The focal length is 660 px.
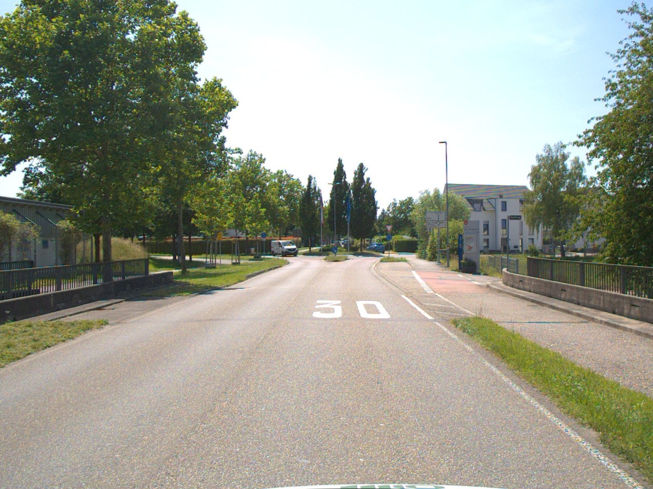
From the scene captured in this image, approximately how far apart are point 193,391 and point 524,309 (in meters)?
10.2

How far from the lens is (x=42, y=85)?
77.3ft

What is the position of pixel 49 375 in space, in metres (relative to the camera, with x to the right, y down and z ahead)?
(-3.36, 1.52, 8.18)

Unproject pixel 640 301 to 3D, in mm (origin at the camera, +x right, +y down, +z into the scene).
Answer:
(5943, 1037, 12196)

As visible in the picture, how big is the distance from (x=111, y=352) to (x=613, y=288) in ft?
38.7

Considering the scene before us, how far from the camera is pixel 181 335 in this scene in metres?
10.8

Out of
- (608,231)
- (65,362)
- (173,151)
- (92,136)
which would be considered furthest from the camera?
(173,151)

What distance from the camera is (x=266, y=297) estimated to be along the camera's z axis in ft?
61.3

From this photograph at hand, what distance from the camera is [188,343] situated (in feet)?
33.1

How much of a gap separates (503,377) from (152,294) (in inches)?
577

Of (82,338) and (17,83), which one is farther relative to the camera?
(17,83)

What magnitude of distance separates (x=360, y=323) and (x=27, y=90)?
58.3ft

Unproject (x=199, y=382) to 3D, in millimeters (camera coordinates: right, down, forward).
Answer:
(-1384, 1432, 7263)

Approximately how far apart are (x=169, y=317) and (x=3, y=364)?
17.3 feet

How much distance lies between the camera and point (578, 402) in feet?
19.8

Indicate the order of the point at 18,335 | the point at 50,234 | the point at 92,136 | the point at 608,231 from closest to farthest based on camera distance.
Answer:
1. the point at 18,335
2. the point at 608,231
3. the point at 92,136
4. the point at 50,234

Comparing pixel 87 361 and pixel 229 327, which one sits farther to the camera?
pixel 229 327

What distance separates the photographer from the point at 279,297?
1833 cm

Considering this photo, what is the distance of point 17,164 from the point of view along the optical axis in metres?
27.2

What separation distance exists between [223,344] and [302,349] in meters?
1.28

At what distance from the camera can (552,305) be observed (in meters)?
15.6

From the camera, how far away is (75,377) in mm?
7950

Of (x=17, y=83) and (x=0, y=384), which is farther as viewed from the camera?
(x=17, y=83)
